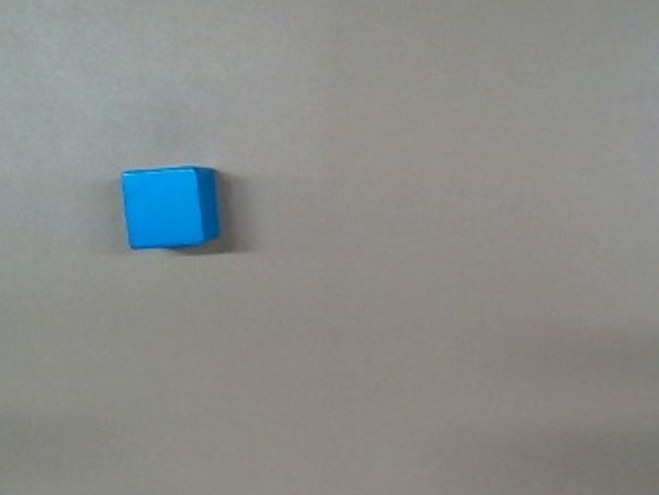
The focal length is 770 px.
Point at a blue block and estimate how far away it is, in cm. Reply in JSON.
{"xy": [168, 204], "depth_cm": 48.1}
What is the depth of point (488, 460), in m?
0.57
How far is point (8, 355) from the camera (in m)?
0.55
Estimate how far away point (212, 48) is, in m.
0.51
